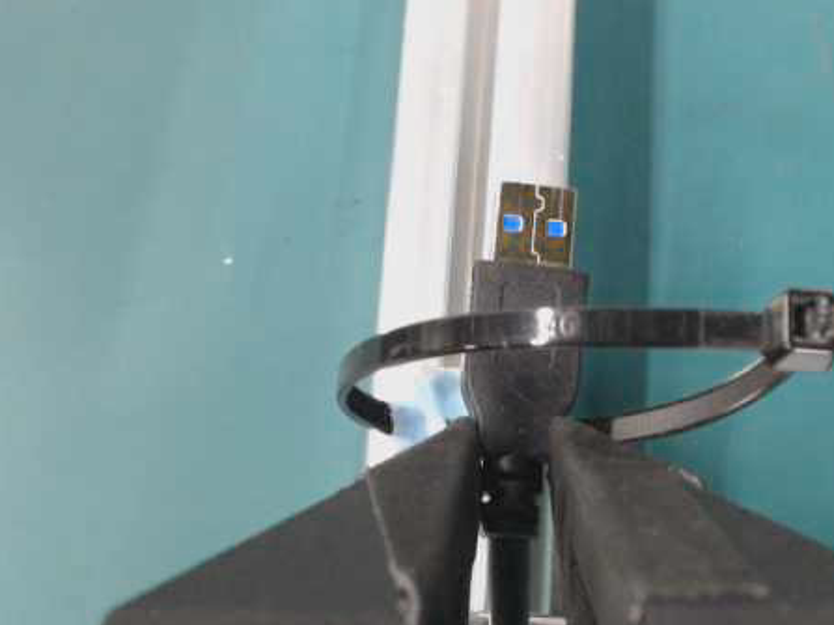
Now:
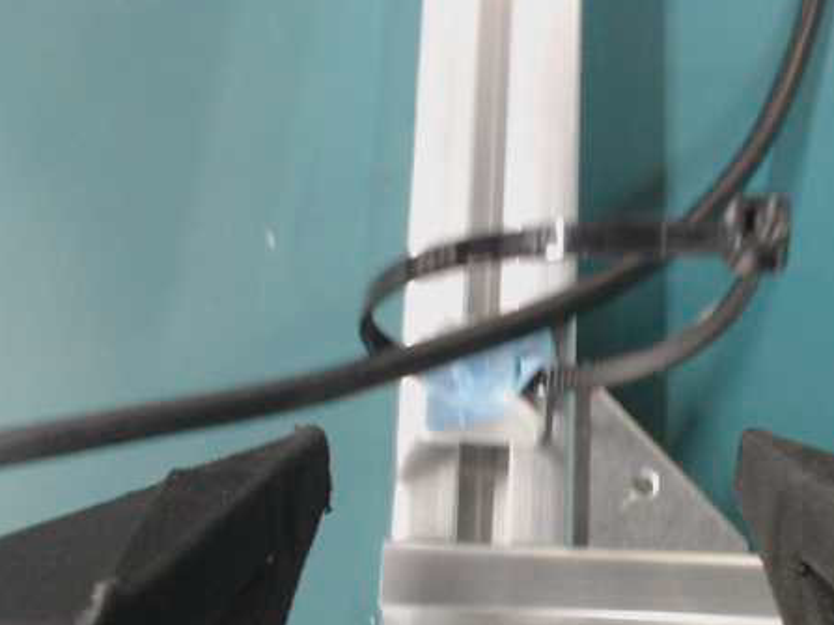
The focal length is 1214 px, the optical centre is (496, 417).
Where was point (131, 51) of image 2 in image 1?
[85, 50]
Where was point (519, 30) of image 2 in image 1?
[508, 61]
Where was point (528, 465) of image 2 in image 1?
hidden
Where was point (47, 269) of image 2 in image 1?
out of view
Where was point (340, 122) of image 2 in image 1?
[309, 142]
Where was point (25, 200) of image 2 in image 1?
out of view
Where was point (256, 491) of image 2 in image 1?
on the gripper
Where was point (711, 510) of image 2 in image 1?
hidden
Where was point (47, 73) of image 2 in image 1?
out of view
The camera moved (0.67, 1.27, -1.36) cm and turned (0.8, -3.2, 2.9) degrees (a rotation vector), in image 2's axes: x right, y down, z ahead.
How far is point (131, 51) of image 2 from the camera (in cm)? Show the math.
Same point in image 1: (85, 50)
Lens distortion: small
With the camera's turn undone = (85, 50) rotated by (-0.8, 3.2, -2.9) degrees = (144, 94)
Disparity in y = 94 - 51 = 43 px
Pixels from centre = 94 - 417 = -323 px
Depth = (focal length * move down - pixels from centre * move ahead) / disparity = (1214 * 1.27 - (-323) * (-1.36)) / 43 = (1541.78 - 439.28) / 43 = 1102.5 / 43 = 25.6 cm
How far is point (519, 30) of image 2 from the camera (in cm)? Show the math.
Same point in image 1: (508, 61)
Lens distortion: small
With the camera's turn undone = (508, 61) rotated by (-0.8, 3.2, -2.9) degrees = (558, 77)
Disparity in y = 77 - 30 = 47 px
Pixels from centre = 77 - 417 = -340 px
Depth = (focal length * move down - pixels from centre * move ahead) / disparity = (1214 * 1.27 - (-340) * (-1.36)) / 47 = (1541.78 - 462.4) / 47 = 1079.38 / 47 = 23.0 cm
